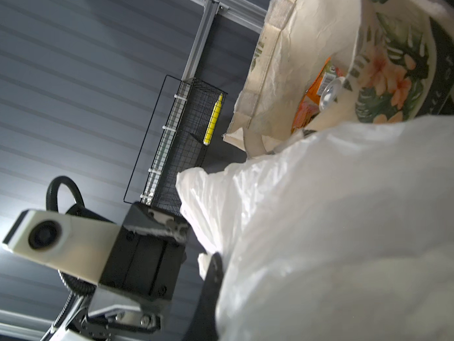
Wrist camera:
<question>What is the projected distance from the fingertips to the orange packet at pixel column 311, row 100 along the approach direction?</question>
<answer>Roughly 29.9 centimetres</answer>
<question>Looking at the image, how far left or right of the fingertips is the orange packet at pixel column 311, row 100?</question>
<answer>14.8 centimetres right</answer>
